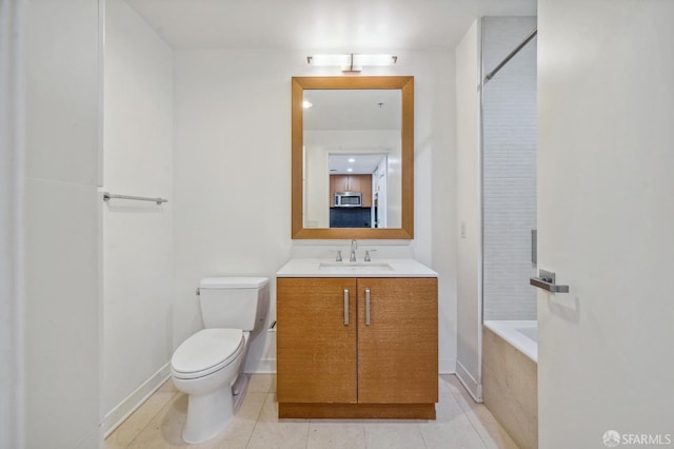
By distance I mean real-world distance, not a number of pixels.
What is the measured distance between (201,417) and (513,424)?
1.54m

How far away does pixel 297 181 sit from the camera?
88.4 inches

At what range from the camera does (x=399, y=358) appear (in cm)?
168

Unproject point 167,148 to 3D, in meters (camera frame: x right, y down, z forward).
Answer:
(-1.16, -0.53, 2.22)

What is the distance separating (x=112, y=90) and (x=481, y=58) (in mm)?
2083

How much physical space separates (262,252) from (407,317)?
1.12 m

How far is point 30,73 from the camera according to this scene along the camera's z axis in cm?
37

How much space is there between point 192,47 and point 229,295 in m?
1.73

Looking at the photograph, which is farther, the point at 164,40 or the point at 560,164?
the point at 164,40

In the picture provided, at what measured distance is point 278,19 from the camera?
194cm

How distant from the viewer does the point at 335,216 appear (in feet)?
7.46

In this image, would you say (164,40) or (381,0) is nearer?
(381,0)

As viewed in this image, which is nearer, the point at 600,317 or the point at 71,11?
the point at 71,11

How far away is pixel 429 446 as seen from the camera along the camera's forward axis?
61.5 inches

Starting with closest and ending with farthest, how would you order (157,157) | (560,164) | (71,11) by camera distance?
(71,11), (560,164), (157,157)

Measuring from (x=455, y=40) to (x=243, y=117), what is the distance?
5.04 feet

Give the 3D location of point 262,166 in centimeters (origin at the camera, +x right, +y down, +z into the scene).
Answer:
(-52, -41, 228)

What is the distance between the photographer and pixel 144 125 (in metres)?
1.97

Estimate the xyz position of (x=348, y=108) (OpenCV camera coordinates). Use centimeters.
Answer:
(8, -81, 226)

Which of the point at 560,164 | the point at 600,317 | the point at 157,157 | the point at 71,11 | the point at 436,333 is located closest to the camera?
the point at 71,11

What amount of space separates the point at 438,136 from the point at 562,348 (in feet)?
5.30

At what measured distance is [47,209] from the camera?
393 millimetres

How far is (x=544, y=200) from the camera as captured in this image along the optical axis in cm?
112
